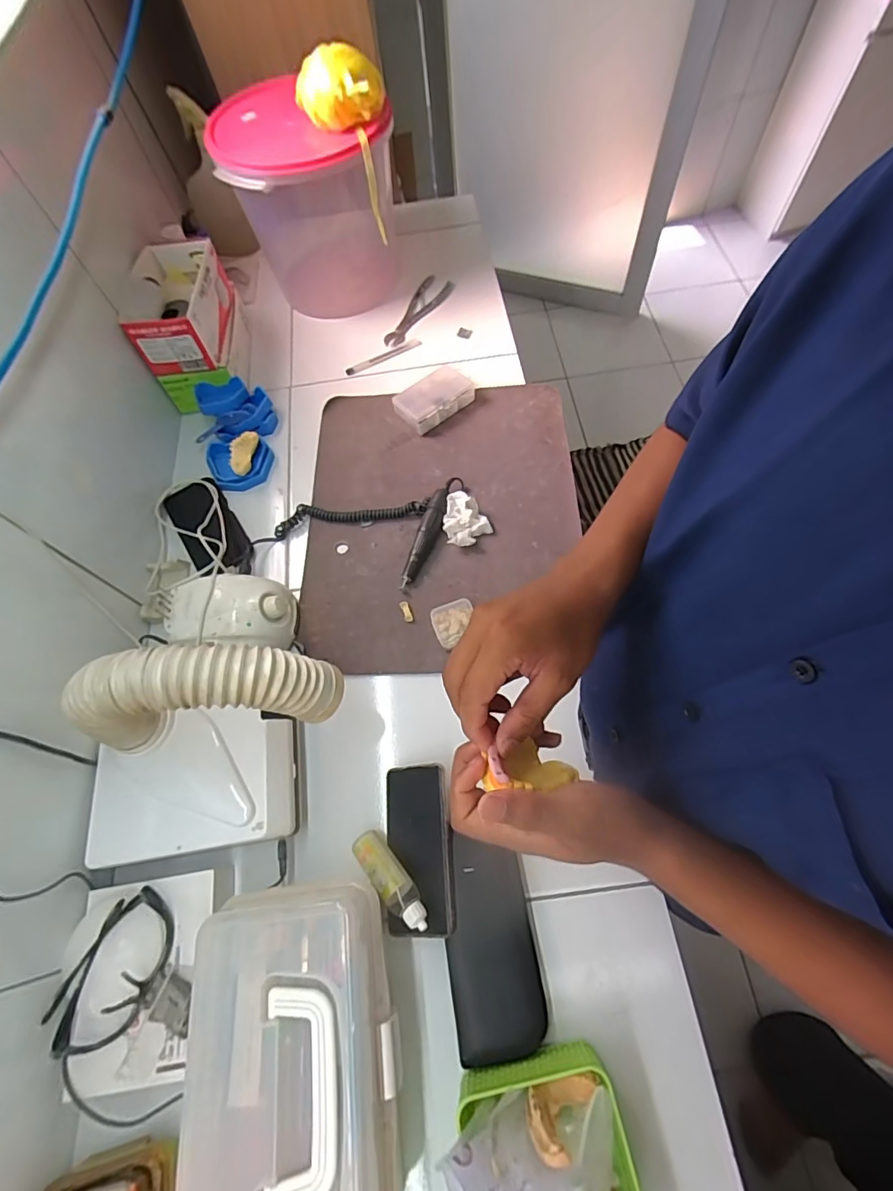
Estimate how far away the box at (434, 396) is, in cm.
79.5
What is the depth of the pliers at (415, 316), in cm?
92.0
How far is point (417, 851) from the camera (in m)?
0.512
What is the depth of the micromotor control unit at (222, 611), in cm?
63.1
